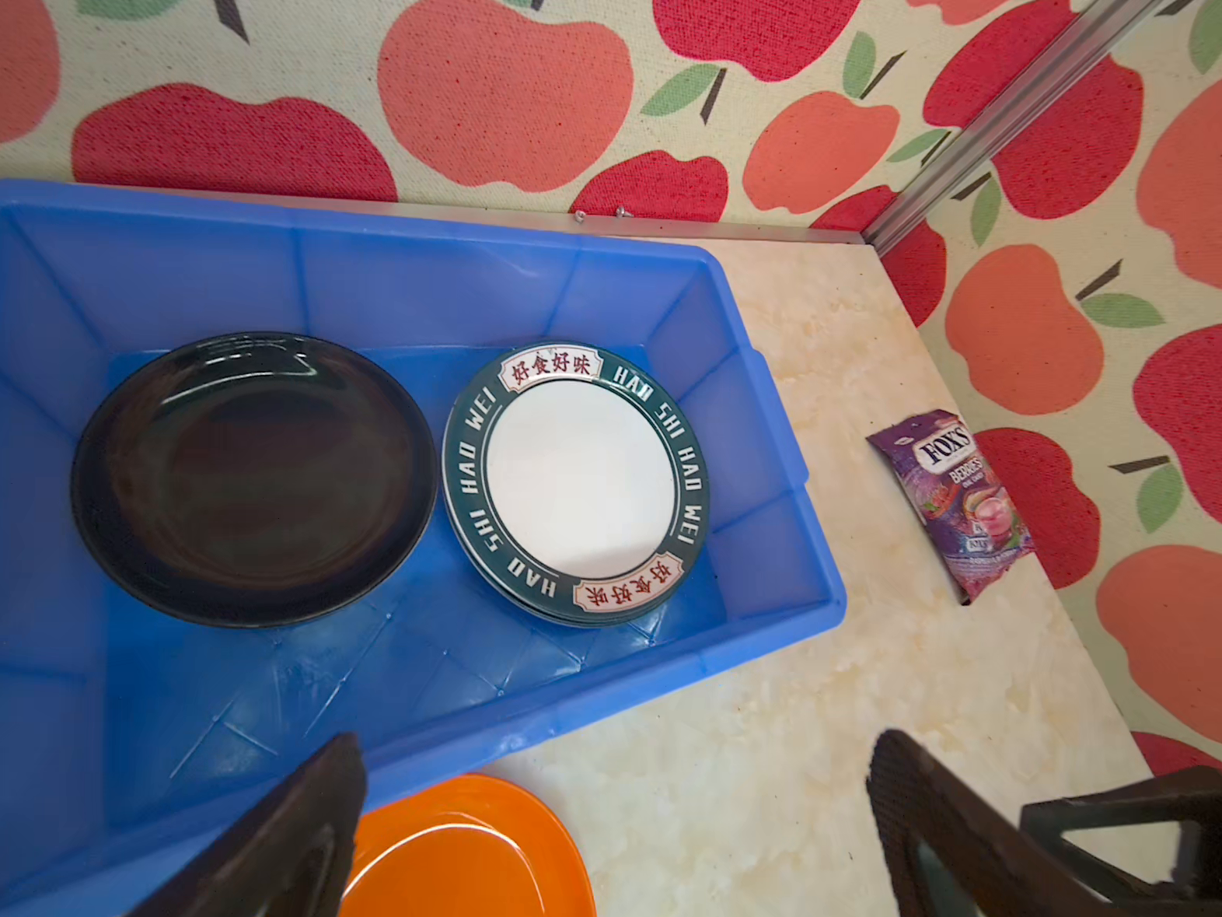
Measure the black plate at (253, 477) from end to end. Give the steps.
Real span ≈ 14.6 cm
Edges: (249, 332), (258, 628)
Apparent span = sqrt((258 - 249)^2 + (628 - 332)^2) = 296 px
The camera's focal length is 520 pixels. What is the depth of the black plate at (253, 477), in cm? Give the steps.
Depth = focal length * real span / apparent span = 520 * 14.6 / 296 = 25.6 cm
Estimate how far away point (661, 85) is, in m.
0.418
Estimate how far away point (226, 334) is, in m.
0.284
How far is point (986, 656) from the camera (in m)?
0.472
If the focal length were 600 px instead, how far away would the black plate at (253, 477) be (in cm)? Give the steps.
Depth = focal length * real span / apparent span = 600 * 14.6 / 296 = 29.6 cm
